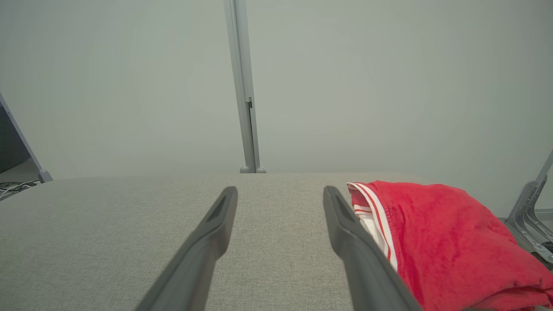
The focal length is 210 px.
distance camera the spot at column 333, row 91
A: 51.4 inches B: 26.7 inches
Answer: B
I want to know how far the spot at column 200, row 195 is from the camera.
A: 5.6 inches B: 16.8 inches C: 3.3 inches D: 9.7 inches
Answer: B
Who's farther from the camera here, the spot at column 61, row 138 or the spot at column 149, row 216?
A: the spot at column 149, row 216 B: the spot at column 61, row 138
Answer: B
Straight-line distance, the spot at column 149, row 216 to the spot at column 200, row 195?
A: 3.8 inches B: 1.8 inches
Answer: A
